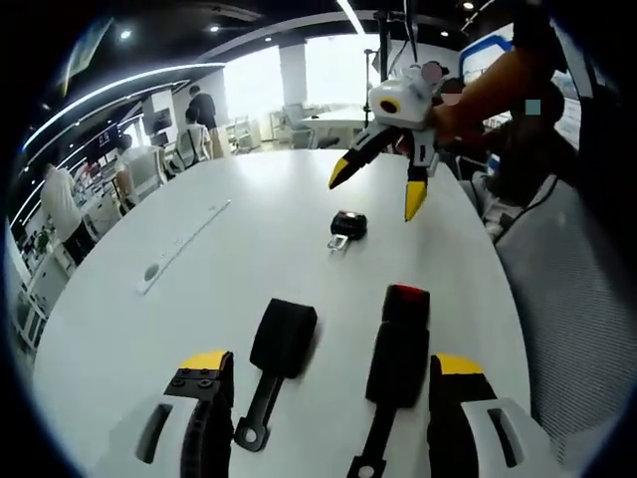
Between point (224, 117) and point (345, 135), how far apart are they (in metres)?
3.690

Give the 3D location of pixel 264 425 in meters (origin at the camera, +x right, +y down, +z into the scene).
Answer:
(-0.058, 0.152, 0.135)

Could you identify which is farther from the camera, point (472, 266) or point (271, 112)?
point (271, 112)

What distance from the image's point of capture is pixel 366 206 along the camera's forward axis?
386mm

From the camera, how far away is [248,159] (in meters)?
0.708

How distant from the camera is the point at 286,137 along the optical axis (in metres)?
3.543

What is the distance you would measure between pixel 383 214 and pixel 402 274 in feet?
0.463

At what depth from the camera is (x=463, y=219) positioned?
1.135 ft

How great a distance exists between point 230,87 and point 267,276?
17.244 feet

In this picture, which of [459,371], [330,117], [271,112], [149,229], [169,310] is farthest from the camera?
[271,112]

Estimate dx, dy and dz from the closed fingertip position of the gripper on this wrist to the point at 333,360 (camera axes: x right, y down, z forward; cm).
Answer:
(0.1, 4.4, 7.0)

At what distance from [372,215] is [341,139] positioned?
2.006m

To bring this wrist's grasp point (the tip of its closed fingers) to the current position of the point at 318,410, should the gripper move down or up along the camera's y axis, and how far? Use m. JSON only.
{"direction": "down", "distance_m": 0.079}

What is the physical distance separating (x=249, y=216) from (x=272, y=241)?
10.6 centimetres

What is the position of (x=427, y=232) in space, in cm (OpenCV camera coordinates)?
(16.3, -3.7, 32.1)

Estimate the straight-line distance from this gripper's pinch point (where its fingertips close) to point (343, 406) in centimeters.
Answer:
8.5

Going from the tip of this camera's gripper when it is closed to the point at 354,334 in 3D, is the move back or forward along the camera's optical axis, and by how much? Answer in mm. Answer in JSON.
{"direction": "forward", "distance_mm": 90}

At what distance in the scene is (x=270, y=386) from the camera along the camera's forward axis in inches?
6.38

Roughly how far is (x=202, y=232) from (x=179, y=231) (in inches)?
3.07

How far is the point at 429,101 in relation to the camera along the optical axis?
0.602 feet

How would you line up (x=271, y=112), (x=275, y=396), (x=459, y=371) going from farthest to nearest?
(x=271, y=112), (x=275, y=396), (x=459, y=371)

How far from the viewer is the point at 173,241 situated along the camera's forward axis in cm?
35.2

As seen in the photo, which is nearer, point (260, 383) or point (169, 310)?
point (260, 383)

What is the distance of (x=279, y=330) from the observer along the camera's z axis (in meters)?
0.184

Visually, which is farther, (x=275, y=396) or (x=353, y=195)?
(x=353, y=195)

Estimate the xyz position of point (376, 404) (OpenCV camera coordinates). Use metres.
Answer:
(0.042, 0.133, 0.149)

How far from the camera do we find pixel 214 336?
0.206 m
